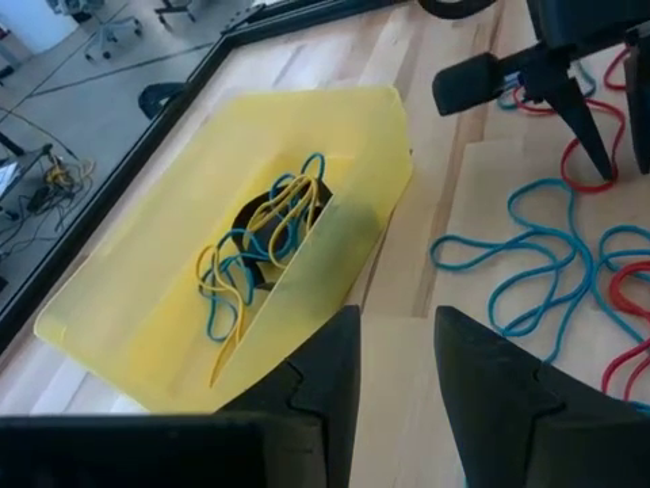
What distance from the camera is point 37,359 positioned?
410mm

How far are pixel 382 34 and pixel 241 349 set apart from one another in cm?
42.8

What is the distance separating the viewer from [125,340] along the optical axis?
36.4cm

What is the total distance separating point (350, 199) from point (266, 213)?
0.337 feet

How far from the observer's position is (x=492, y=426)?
2.74 inches

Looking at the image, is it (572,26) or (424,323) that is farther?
(424,323)

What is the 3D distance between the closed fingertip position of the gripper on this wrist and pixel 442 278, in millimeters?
173

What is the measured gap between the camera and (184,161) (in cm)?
38.5

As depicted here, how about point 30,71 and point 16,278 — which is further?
point 30,71

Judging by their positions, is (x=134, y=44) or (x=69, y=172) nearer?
(x=69, y=172)

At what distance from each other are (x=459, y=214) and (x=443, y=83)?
0.285 ft

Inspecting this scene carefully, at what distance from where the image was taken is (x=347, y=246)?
28.6 cm

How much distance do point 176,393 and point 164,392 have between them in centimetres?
1.2

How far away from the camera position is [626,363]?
0.196 m

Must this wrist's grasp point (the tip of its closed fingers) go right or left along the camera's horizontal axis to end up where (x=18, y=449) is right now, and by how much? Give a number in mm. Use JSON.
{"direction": "left", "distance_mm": 43}

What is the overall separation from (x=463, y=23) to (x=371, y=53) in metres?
0.104

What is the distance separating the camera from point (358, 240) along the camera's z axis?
296 millimetres

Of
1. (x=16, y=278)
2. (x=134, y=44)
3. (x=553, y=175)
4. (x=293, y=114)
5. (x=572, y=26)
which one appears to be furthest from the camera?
(x=134, y=44)

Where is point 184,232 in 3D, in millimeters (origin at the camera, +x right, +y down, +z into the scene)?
(-123, -10, 397)

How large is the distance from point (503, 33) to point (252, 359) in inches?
15.00

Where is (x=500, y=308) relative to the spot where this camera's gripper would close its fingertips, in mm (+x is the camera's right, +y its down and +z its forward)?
(81, 17, 134)

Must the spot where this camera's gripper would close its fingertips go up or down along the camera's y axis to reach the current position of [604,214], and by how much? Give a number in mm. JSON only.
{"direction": "up", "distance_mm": 37}

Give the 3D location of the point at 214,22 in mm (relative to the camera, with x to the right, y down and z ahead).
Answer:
(-863, -1745, 3525)

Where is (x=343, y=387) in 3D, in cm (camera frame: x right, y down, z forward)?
(0.3, 2.4, 7.2)

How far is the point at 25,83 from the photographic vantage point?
4573mm

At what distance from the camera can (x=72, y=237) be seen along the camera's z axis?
1.629ft

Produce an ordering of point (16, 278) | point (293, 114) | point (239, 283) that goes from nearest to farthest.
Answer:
point (239, 283), point (293, 114), point (16, 278)
